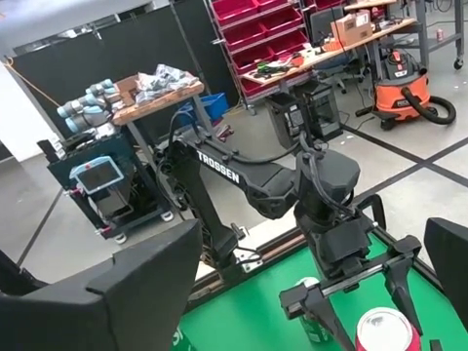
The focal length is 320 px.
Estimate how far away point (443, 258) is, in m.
0.096
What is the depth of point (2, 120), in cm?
451.0
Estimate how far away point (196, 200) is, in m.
0.645
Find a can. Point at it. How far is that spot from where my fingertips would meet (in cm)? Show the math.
Where the fingertips would meet: pixel (312, 230), depth: about 10.9 cm
Can: pixel (385, 331), depth: about 32.5 cm
Ahead = object depth - fingertip depth = 32.5 - 10.9 = 21.6 cm
Right of the fingertips: about 9.7 cm
Down from the fingertips: about 14.2 cm
Distance = sqrt(ahead^2 + right^2 + down^2) = sqrt(21.6^2 + 9.7^2 + 14.2^2) = 27.6 cm
